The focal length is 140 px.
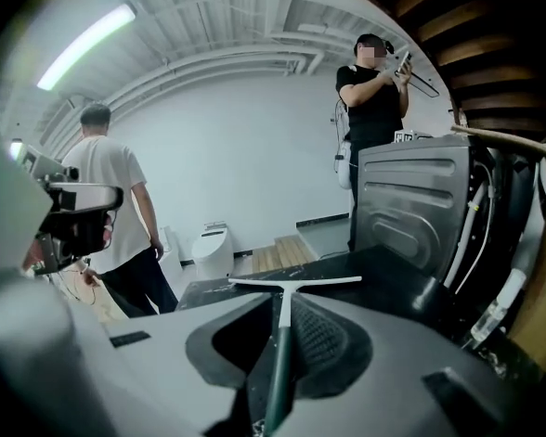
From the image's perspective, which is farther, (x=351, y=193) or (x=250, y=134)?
(x=351, y=193)

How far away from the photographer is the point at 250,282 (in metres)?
0.265

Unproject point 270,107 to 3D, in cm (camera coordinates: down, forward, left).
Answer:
(-147.3, 157.7, 4.3)

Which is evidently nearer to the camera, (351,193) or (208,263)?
(208,263)

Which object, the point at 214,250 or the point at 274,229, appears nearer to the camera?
the point at 214,250

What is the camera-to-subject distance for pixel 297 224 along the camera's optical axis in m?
2.054

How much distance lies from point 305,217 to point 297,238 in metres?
0.353

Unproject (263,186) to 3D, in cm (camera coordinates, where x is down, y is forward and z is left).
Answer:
(-43.6, 184.5, 13.1)

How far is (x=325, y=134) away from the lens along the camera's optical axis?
69.00 inches

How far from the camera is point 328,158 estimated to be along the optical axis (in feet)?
6.060

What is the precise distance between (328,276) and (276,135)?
6.157 ft

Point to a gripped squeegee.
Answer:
[283,308]

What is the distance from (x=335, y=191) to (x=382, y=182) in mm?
1601

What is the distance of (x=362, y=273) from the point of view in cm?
24.5

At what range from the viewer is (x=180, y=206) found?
1759 millimetres

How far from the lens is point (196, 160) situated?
64.89 inches

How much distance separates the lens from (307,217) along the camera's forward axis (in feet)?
6.725

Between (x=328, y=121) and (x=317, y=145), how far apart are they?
422 mm
